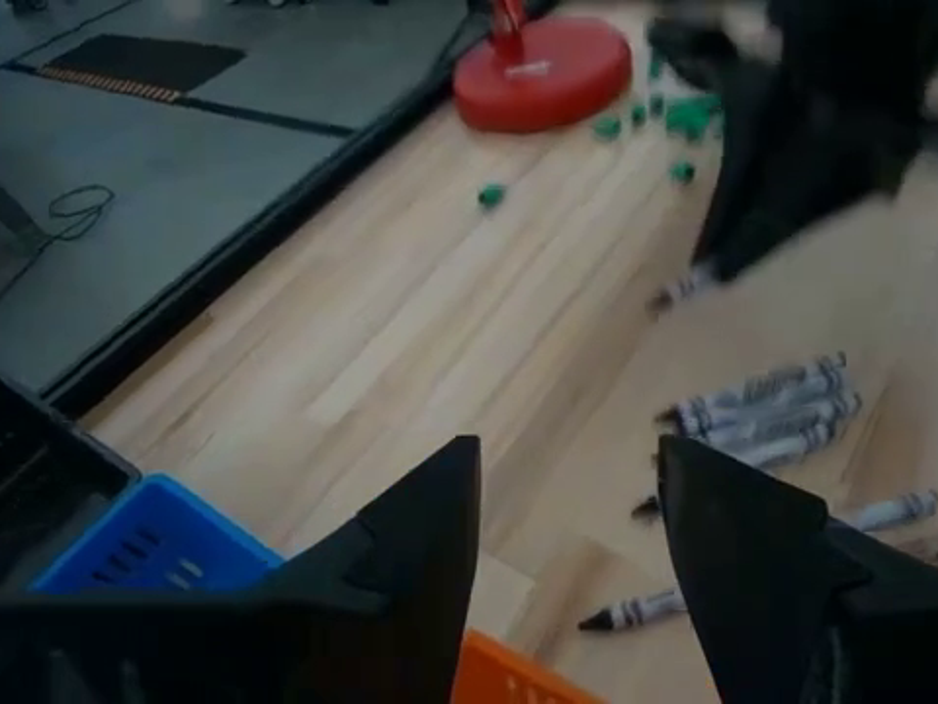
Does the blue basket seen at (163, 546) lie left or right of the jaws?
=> left
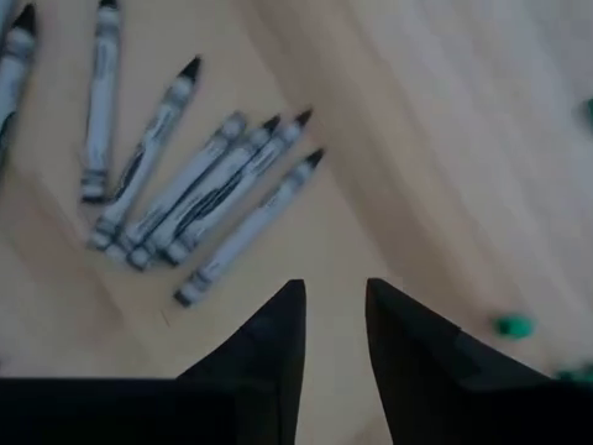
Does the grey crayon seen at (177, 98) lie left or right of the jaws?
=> left
